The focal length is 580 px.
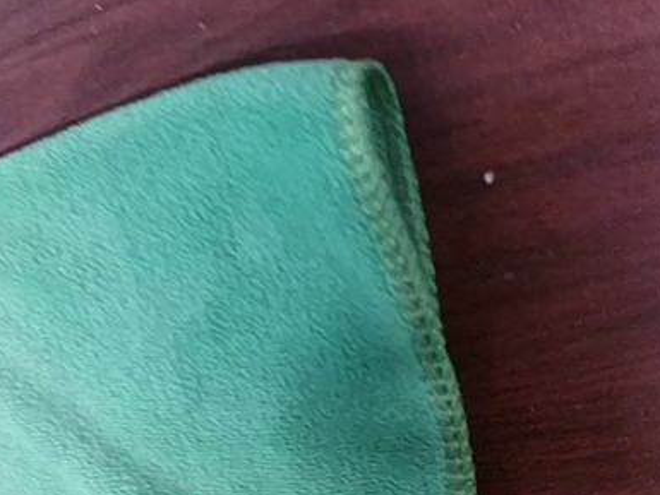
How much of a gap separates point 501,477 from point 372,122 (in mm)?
79

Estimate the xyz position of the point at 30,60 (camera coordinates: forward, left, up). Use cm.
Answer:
(15.1, 9.0, 5.4)

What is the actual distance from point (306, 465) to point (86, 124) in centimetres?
10.1

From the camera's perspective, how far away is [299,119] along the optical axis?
0.383 ft

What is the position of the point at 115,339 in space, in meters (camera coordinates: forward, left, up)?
(0.141, 0.055, -0.024)

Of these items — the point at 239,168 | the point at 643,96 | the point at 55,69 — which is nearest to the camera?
the point at 643,96

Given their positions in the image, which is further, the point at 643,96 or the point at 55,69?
the point at 55,69

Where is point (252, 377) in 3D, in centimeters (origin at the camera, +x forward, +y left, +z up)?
(12.8, 1.7, -2.9)

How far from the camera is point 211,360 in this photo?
0.131 m

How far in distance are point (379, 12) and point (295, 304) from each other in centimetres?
6.6

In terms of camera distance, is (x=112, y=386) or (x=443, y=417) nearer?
(x=443, y=417)

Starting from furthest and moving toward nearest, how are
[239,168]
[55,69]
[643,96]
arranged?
[55,69], [239,168], [643,96]

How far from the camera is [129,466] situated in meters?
0.138

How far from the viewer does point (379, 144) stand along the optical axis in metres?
0.112

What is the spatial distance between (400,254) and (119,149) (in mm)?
76

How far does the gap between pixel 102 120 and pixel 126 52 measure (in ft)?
0.063

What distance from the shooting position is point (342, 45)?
123 millimetres

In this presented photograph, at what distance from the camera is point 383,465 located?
11.9cm

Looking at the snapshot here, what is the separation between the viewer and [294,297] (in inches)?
4.89

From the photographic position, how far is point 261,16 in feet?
0.421

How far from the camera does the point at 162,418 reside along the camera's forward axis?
13.5 cm

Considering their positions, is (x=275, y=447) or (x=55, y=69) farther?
(x=55, y=69)
